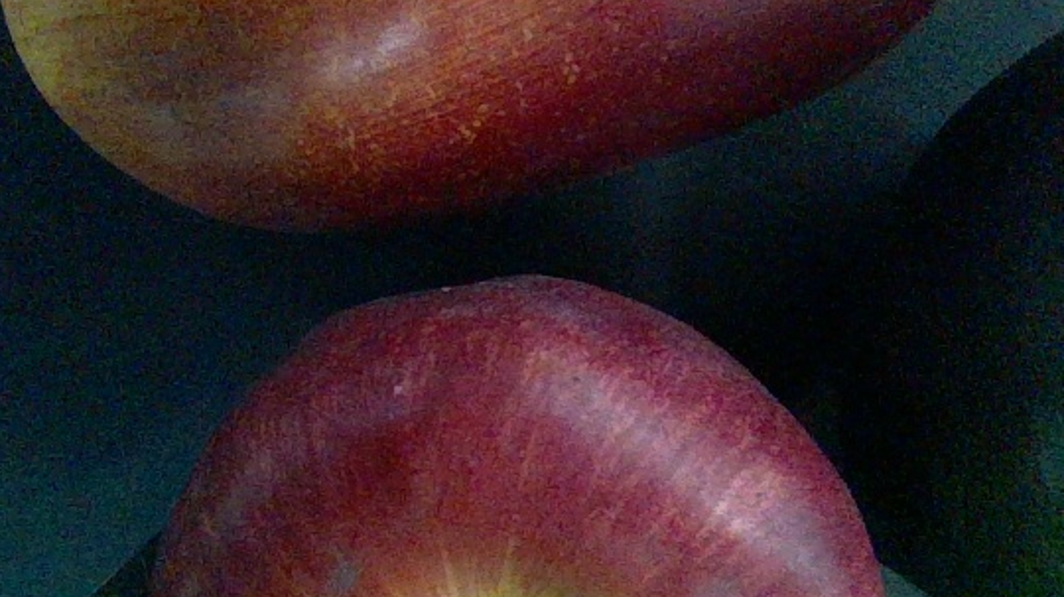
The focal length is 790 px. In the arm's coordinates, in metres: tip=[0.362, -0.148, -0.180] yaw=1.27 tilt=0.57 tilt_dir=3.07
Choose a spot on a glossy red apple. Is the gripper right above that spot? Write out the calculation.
Glossy red apple: pixel (509, 572)
Spot straight below the gripper: (495, 552)
Offset right in the picture ≈ 0.003 m
Offset up in the picture ≈ 0.006 m, after correcting for the viewing angle (in raw pixels, the point is below the landing spot)
Picture right, in the arm's axes = (cos(yaw), sin(yaw)) = (cos(1.27), sin(1.27)) = (0.296, 0.955)
Picture up, in the arm's axes = (-sin(yaw), cos(yaw)) = (-0.955, 0.296)
Move = offset right × picture right + offset up × picture up = 0.003 × (0.296, 0.955) + 0.006 × (-0.955, 0.296) = (-0.005, 0.005) m
Goal = tip + move = (0.362, -0.148) + (-0.005, 0.005) = (0.357, -0.143) m
Length of the move = √((-0.005)² + 0.005²) = 0.007 m
Lined up (within 0.02 m)? 0.007 < 0.02, so yes
